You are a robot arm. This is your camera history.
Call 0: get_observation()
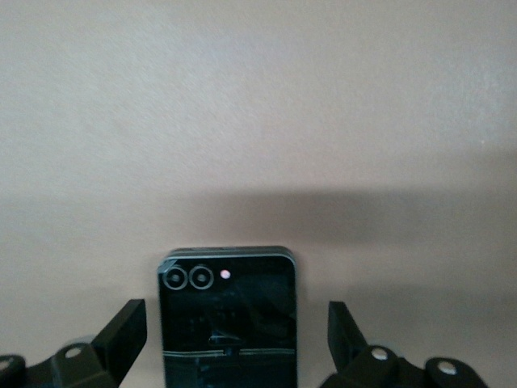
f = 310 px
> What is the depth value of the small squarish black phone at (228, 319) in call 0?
about 0.162 meters
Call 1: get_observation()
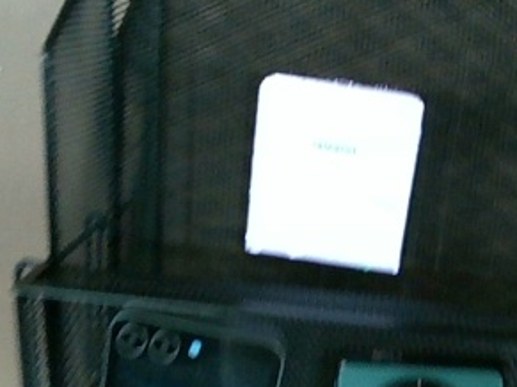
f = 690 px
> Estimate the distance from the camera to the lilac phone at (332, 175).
about 0.395 meters
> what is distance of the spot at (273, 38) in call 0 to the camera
about 0.160 meters
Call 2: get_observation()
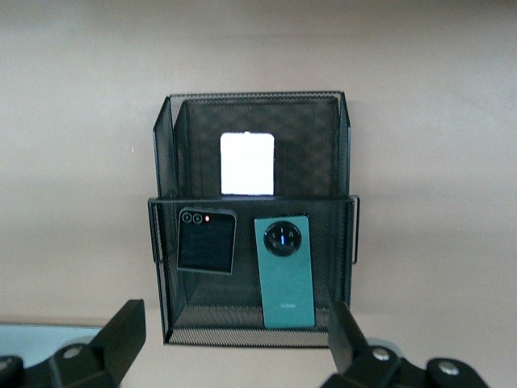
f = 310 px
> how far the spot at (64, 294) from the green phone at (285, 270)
about 0.450 meters
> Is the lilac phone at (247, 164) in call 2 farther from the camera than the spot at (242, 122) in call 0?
yes
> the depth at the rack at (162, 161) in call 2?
about 0.411 meters
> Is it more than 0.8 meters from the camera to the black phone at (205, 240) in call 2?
no
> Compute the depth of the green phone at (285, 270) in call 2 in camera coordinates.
about 0.402 meters
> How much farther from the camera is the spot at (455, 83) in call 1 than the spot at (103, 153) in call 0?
0.202 meters
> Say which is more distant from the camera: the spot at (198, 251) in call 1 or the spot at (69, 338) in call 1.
the spot at (198, 251) in call 1
